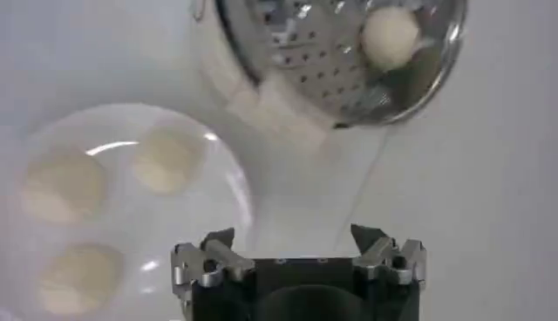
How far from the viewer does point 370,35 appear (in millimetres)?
351

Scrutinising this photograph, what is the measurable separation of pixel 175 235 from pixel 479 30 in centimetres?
75.2

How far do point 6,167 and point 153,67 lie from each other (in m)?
0.198

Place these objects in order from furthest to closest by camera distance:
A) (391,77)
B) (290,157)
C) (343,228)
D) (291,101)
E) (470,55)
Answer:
1. (470,55)
2. (343,228)
3. (290,157)
4. (391,77)
5. (291,101)

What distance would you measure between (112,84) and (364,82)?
12.71 inches

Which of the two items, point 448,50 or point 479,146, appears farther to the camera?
point 479,146

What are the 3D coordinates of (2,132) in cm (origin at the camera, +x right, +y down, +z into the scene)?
(-31.1, -3.6, 31.4)

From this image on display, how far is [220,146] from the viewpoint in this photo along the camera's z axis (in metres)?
0.407

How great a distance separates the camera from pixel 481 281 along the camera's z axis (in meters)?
0.754

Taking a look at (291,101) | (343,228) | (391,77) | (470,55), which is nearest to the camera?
(291,101)

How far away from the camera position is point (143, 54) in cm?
37.3

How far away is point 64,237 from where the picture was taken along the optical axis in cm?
34.7

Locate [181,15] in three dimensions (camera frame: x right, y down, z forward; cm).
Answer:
(-13.8, -20.7, 39.1)

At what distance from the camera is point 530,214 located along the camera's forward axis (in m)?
0.765

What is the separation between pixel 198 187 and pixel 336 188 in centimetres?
26.0

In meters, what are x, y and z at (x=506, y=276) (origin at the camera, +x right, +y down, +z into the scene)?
(0.604, 0.299, 0.753)

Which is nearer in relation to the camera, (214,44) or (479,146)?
(214,44)

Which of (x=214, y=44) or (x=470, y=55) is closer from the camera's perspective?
(x=214, y=44)

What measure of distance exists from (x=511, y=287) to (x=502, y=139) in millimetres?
399

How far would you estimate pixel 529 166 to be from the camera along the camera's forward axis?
75.0 centimetres

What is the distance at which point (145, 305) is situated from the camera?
401 millimetres

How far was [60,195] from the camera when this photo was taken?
13.34 inches

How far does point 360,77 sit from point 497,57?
0.540 meters
